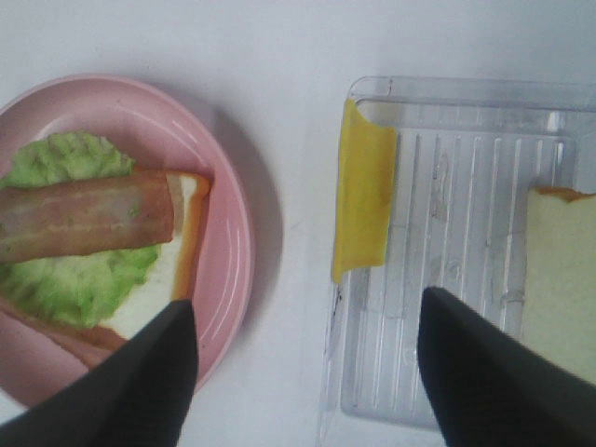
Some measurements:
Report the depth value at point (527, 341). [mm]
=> 249
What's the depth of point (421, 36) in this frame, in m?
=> 0.270
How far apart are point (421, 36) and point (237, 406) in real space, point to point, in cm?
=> 24.8
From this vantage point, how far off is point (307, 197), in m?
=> 0.282
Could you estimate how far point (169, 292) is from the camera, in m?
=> 0.274
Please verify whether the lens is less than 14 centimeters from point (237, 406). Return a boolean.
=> false
